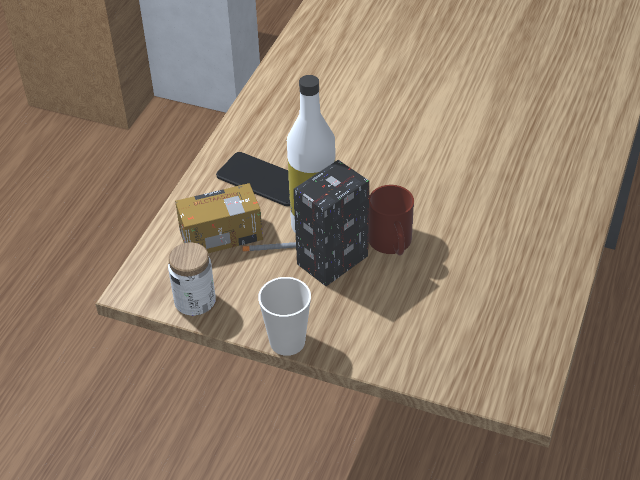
Operator: Guess how far point (x=523, y=9) is from the lens. In feet, please.
Robot: 7.5
Operator: What's the 3D distance point (x=342, y=177) to the mug at (x=390, y=227)? In feet, please.
Robot: 0.4
Operator: Based on this photo, what's the distance between the box at (x=220, y=218) and point (x=311, y=132)? In feet, please.
Robot: 0.7
Operator: How distant is point (x=232, y=199) from the pen at (x=269, y=246)? In feet, please.
Robot: 0.3
Operator: From the camera, how far is the pen at (x=269, y=246)? In feet, please.
Robot: 6.0
Operator: How far from point (x=355, y=252) is point (x=250, y=213)? In feet, please.
Robot: 0.6
Operator: Tell me how far it is between point (x=523, y=9) and point (x=295, y=307). In feet, please.
Robot: 3.2
